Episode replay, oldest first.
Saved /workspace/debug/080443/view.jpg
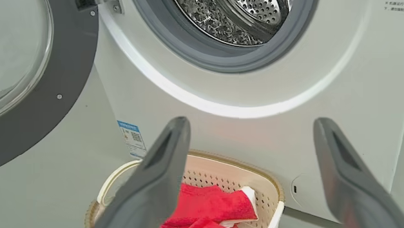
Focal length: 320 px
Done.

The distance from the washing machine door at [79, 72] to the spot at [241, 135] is 11.5 inches.
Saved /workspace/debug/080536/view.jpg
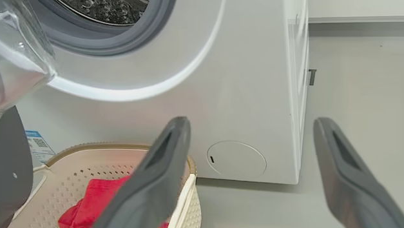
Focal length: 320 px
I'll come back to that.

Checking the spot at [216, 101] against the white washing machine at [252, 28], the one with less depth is the white washing machine at [252, 28].
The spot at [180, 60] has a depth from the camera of 19.0 inches.
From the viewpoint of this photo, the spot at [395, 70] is 32.8 inches away.
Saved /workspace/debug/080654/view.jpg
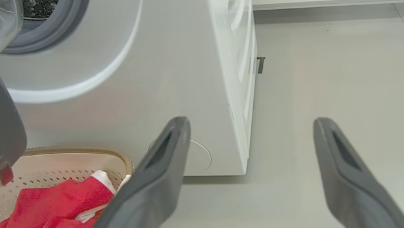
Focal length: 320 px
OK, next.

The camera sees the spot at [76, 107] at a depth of 20.1 inches.
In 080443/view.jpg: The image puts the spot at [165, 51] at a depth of 22.9 inches.
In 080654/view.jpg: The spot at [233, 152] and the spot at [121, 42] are 9.6 inches apart.
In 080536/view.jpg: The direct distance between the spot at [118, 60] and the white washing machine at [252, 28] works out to 9.1 inches.
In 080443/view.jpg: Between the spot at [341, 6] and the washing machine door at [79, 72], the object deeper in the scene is the washing machine door at [79, 72].
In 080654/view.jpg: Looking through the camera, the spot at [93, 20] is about 16.9 inches away.
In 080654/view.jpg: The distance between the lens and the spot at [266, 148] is 25.9 inches.
